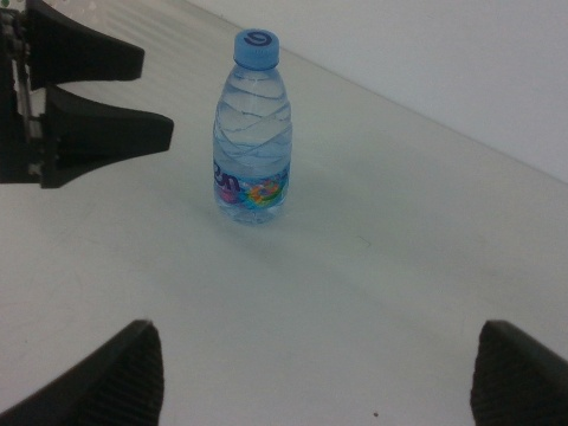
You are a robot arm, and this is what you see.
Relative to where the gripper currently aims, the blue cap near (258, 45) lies three centimetres to the left and five centimetres up.
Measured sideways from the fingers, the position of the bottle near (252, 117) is four centimetres to the left.
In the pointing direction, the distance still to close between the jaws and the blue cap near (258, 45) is twenty-nine centimetres.
